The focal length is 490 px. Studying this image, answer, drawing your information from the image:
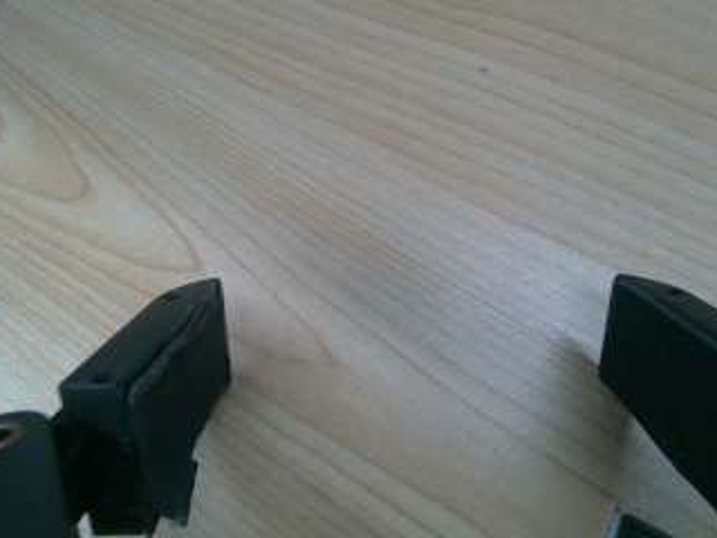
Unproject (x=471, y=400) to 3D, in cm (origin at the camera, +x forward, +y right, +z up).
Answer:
(10.2, 2.4, -2.8)

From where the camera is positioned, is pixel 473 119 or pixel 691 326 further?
pixel 473 119

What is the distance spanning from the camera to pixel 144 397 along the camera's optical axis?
0.06 meters

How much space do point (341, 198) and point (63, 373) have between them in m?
0.08

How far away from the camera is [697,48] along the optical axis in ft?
0.49

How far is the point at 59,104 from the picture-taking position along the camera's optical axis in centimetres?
15.0

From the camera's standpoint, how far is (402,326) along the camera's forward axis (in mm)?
110

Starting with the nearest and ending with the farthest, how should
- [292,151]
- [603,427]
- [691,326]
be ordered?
[691,326] → [603,427] → [292,151]

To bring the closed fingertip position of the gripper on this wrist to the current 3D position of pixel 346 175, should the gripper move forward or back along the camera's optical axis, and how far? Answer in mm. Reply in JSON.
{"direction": "forward", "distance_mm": 20}

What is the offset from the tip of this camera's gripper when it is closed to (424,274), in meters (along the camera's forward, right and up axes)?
(0.004, 0.003, 0.005)

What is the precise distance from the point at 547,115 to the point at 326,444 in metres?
0.11

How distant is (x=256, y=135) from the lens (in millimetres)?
140

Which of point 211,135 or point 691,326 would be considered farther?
point 211,135

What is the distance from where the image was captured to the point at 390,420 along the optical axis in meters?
0.10

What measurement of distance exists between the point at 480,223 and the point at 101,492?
3.78 inches

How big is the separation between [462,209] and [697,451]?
7.4cm

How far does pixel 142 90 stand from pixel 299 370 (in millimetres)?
104

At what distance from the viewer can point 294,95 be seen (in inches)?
5.79

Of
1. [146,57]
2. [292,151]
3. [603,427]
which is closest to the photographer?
[603,427]

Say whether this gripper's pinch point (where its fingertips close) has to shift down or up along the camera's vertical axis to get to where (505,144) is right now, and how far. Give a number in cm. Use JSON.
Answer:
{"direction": "up", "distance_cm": 4.1}

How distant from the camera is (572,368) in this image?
104mm

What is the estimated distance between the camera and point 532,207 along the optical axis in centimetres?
12.4

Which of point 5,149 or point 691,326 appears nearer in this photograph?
point 691,326

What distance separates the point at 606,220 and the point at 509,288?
0.03m

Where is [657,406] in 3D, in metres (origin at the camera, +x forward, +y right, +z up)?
(0.074, 0.047, -0.022)

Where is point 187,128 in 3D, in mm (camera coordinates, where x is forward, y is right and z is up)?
(142, -49, 41)

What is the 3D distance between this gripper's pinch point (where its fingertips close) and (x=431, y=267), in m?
0.01
